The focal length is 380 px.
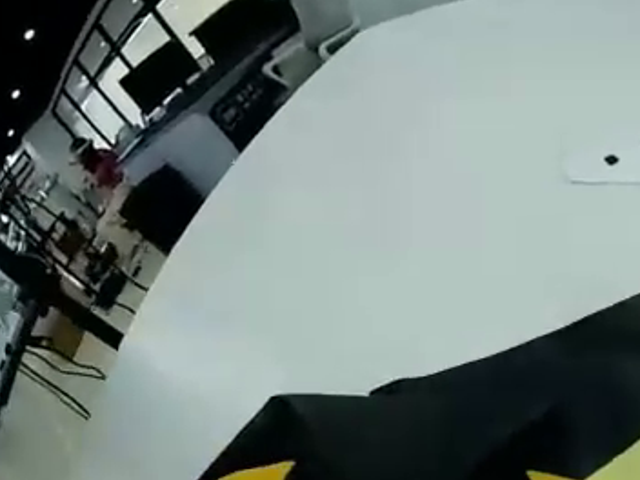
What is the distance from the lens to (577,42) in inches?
12.28

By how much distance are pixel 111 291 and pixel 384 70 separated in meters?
3.555

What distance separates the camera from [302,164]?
41.8 cm

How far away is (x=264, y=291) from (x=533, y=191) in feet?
0.680

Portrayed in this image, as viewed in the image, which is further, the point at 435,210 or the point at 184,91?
the point at 184,91

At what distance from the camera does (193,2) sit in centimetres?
313.5

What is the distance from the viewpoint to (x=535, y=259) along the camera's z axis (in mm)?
178

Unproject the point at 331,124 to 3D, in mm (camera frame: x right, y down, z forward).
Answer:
(10, -141, 455)

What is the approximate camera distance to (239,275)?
338 millimetres

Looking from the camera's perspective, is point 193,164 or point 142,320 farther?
point 193,164

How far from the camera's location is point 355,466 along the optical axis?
13.6cm

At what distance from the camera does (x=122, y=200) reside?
8.546 feet

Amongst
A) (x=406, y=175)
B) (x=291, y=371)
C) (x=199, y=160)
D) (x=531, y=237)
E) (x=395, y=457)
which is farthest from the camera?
(x=199, y=160)

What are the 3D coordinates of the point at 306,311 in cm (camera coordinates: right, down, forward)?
(-1.0, 4.8, 25.4)

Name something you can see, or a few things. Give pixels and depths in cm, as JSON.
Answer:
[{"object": "dark sleeve", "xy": [399, 426], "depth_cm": 14.5}]

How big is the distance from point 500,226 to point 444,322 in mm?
69

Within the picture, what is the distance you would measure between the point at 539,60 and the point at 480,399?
0.350 meters

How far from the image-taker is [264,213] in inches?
15.30
